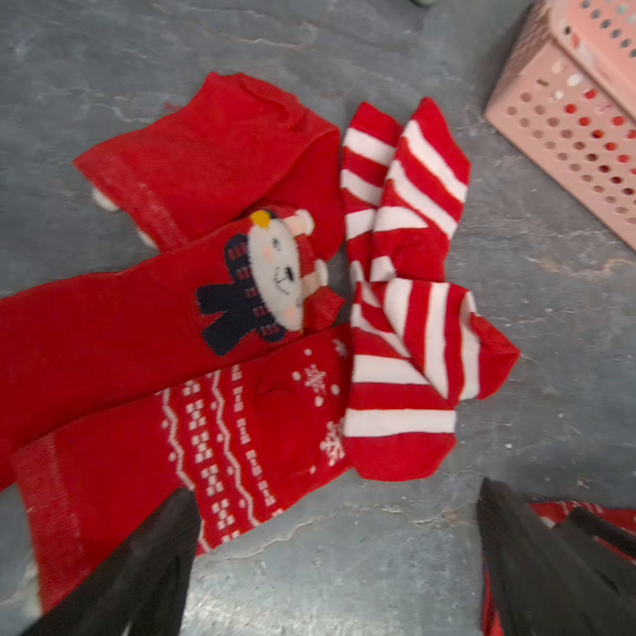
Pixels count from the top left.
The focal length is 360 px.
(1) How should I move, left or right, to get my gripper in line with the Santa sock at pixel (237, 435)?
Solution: For alignment with the Santa sock at pixel (237, 435), the direction of travel is left.
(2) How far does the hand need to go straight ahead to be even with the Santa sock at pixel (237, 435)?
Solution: To be level with the Santa sock at pixel (237, 435), the gripper must still advance 0.083 metres.
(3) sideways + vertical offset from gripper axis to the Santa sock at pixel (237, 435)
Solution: The sideways and vertical offset from the gripper's axis to the Santa sock at pixel (237, 435) is 0.054 metres to the left and 0.059 metres down.
